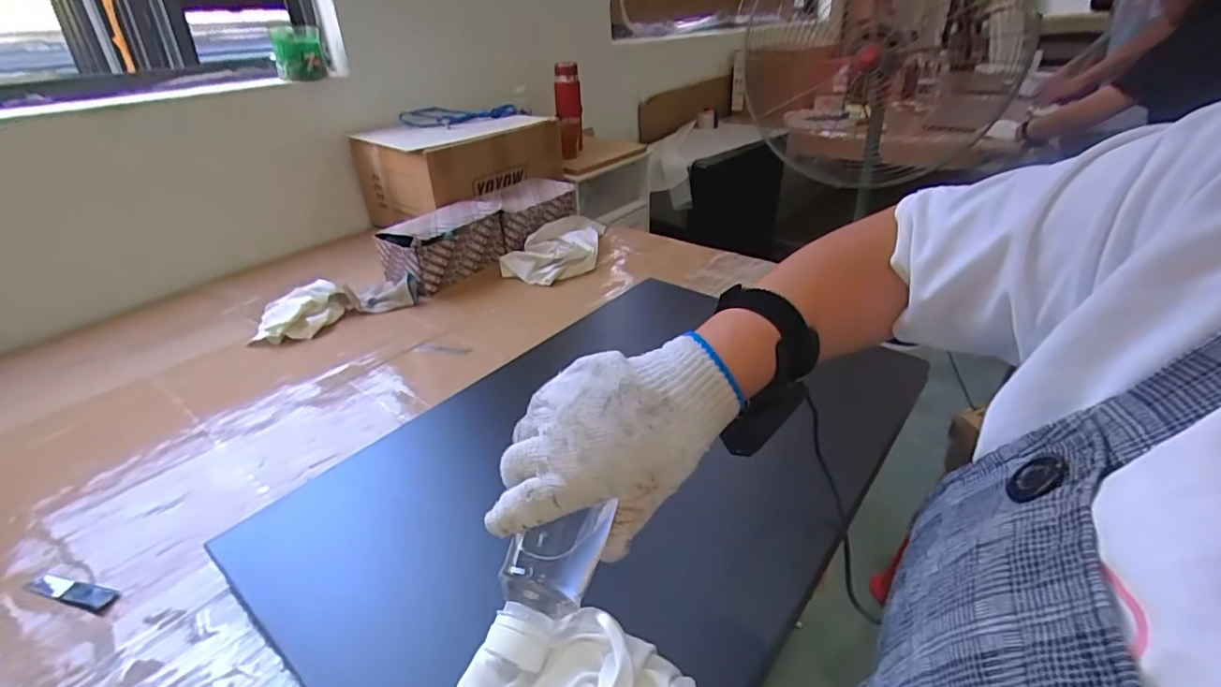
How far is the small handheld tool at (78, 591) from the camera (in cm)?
55.6
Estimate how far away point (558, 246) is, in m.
1.254
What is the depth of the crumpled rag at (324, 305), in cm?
106.7
